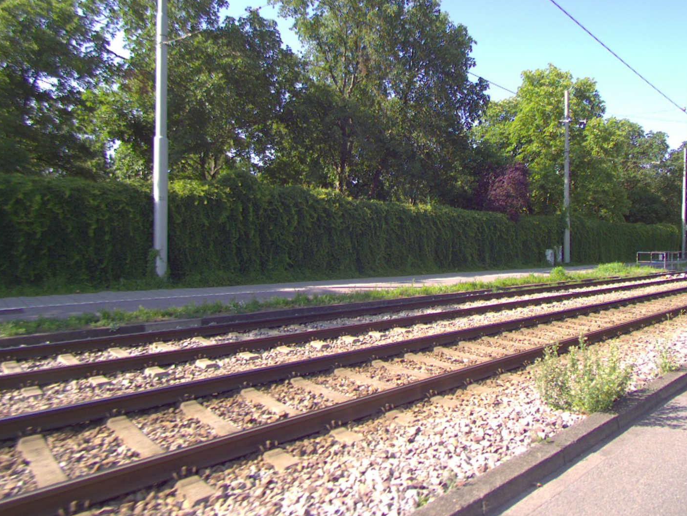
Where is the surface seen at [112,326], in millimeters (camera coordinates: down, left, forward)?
(1063, 3737, 8018)

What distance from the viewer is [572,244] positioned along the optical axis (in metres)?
30.4

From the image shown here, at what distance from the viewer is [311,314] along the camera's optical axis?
9669mm

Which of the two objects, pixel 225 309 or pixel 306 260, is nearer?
pixel 225 309

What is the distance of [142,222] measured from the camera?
1348cm

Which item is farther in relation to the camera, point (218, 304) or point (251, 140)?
point (251, 140)

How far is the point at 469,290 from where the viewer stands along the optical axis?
14.5m

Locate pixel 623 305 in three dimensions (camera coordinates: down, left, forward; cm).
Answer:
(116, -706, 1213)

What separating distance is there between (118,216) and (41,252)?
1.94m

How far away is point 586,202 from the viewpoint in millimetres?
34929

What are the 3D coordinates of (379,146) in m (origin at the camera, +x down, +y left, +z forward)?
(-5.86, -1.96, 26.42)

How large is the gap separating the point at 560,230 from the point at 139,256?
24.9 m

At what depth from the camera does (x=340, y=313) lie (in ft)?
33.4

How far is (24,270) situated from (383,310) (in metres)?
8.45

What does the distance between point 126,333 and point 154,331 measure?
0.43 meters

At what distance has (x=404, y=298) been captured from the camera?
12.6 meters

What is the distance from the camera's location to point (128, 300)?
35.3 feet

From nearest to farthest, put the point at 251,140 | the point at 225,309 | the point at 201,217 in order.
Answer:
the point at 225,309, the point at 201,217, the point at 251,140

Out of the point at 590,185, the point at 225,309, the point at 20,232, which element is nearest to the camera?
the point at 225,309

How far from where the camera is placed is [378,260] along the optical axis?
19.0 m

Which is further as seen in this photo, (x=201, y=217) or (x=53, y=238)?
(x=201, y=217)

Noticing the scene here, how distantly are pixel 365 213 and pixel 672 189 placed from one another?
47181mm

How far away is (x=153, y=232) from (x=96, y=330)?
20.2ft
